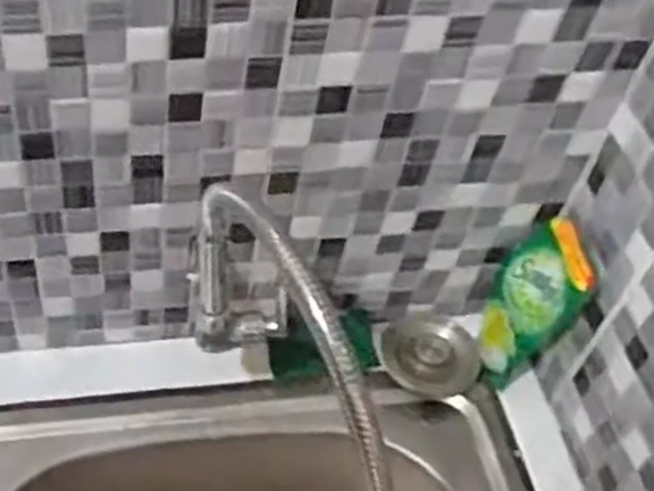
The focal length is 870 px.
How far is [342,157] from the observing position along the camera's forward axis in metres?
0.645

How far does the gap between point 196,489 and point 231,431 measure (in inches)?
4.15

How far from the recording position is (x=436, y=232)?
735 millimetres

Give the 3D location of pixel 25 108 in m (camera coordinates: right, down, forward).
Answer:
(-0.191, -0.087, 0.539)

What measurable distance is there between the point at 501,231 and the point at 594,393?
147 millimetres

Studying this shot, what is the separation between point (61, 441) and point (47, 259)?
15.7 cm

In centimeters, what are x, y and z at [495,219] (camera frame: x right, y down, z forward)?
(13.1, -1.8, 73.9)

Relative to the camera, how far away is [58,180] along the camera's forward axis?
595 millimetres

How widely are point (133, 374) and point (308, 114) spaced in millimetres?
279

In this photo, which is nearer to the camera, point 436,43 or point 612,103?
point 436,43

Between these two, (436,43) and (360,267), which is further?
(360,267)

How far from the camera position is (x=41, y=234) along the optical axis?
0.625 meters

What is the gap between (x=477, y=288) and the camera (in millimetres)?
816

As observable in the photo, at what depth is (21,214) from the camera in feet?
1.984

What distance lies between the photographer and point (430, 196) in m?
0.699

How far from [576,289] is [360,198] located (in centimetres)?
17.4

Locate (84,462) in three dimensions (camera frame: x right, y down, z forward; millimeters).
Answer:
(-201, 180, 693)

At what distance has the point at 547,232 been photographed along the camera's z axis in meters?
0.746

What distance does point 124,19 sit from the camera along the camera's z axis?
0.513m

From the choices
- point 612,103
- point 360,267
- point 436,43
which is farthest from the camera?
point 360,267

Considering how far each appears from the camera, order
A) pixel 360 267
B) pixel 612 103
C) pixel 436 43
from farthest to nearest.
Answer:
pixel 360 267 > pixel 612 103 > pixel 436 43

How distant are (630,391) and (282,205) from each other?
0.288 metres
